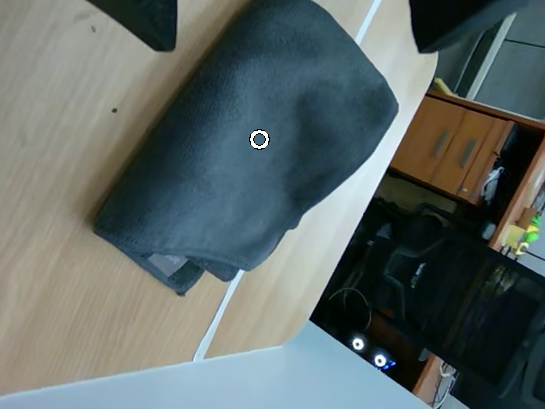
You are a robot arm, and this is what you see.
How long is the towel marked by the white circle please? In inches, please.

9 inches

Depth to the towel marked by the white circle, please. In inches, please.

12 inches

